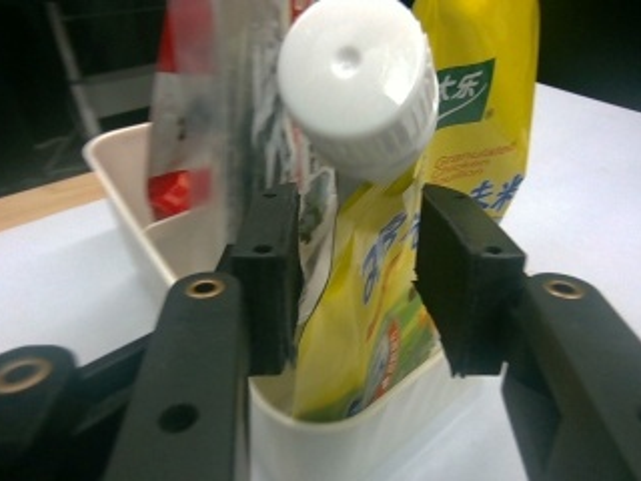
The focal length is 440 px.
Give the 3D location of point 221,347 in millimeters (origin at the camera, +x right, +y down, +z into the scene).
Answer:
(-14, 15, 63)

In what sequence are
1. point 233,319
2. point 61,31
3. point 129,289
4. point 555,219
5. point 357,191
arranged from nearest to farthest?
point 233,319
point 357,191
point 129,289
point 555,219
point 61,31

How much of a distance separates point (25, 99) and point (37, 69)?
0.113 metres

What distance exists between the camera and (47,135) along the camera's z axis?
1620 mm

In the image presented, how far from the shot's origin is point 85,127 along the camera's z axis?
1.559 metres

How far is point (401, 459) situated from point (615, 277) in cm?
21.9

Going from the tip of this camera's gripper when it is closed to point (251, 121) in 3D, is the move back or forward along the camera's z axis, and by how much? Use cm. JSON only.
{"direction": "forward", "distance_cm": 2.9}

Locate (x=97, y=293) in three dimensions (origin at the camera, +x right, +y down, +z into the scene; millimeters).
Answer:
(-150, 36, 296)

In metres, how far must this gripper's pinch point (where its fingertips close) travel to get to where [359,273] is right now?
0.016

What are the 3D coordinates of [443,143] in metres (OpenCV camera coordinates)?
(0.037, -0.029, 0.131)

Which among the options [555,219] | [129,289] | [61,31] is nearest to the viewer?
[129,289]

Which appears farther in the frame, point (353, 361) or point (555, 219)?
point (555, 219)

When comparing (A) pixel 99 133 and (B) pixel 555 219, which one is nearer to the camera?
(B) pixel 555 219

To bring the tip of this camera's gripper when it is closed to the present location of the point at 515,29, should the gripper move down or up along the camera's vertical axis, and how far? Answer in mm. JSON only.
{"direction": "up", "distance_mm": 56}

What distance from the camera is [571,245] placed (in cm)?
33.8

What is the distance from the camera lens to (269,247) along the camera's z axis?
0.084 metres

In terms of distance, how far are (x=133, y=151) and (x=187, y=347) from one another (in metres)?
0.241

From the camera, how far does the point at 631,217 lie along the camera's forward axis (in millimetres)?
370

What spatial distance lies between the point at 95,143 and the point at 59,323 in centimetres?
11.5

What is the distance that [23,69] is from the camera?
57.31 inches

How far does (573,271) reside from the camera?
31.3 centimetres

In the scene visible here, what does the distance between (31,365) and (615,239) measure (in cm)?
39.9

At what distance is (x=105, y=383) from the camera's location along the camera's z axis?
0.224 ft

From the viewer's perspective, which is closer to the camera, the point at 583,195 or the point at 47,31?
the point at 583,195

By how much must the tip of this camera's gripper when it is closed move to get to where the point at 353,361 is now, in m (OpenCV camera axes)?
(0.002, 0.040, 0.019)

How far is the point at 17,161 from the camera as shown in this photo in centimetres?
154.9
